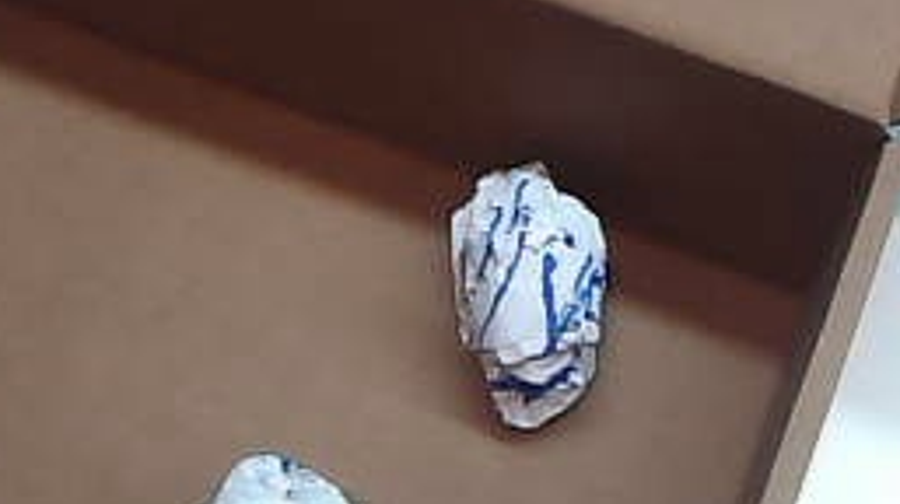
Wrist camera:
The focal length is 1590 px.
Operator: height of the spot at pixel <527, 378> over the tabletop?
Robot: Its height is 0.019 meters.
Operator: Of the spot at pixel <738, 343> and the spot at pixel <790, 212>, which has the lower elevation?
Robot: It's the spot at pixel <738, 343>.
